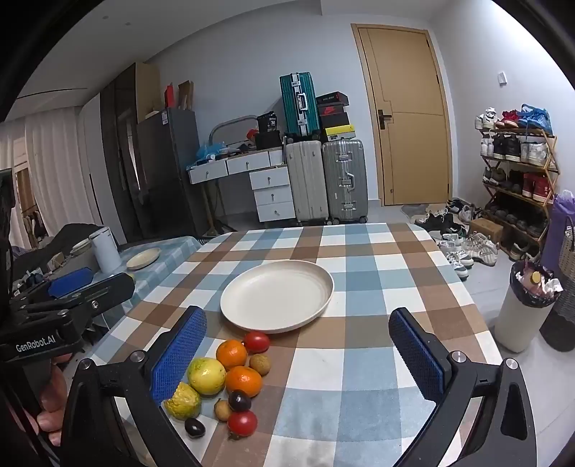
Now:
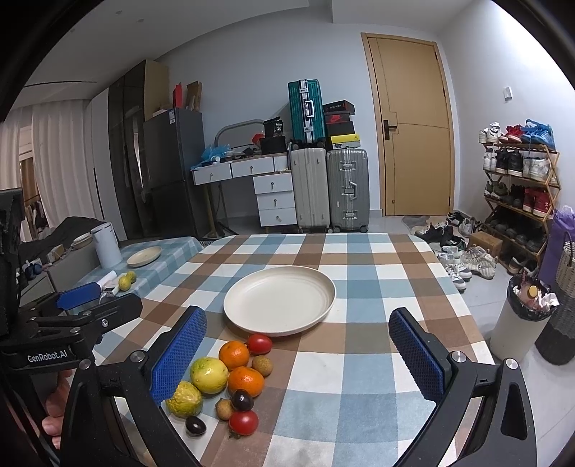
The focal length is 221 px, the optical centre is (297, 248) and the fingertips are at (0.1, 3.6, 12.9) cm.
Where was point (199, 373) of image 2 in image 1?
[196, 374]
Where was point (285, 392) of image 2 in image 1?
[285, 390]
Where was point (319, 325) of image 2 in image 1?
[317, 319]
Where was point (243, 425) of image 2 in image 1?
[242, 426]
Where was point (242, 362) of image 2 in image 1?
[239, 361]
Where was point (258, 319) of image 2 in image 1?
[256, 316]
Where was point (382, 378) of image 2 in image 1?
[384, 373]
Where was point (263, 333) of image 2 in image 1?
[260, 331]
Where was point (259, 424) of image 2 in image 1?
[258, 424]
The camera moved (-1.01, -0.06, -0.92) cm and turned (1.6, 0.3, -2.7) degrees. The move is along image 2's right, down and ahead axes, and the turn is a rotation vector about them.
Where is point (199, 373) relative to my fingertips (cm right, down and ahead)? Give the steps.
Match in image 1: (196, 374)
Lens distortion: too large to triangulate
Estimated depth ≈ 21.7 cm
Right of the camera ≈ -12.0 cm
Down from the camera ≈ 15.3 cm
From the fingertips = (right, down, depth) - fingertips = (-12.0, 15.3, 21.7) - (0.1, 3.6, 12.9) = (-12.1, 11.7, 8.8) cm
Is that point where the fingertips would close? no
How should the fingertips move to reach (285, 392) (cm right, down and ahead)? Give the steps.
Match in image 1: (285, 390)
Lens distortion: too large to triangulate
Estimated depth ≈ 23.6 cm
Right of the camera ≈ -1.5 cm
Down from the camera ≈ 18.3 cm
From the fingertips = (right, down, depth) - fingertips = (-1.5, 18.3, 23.6) - (0.1, 3.6, 12.9) = (-1.6, 14.7, 10.7) cm
Is that point where the fingertips would close? no
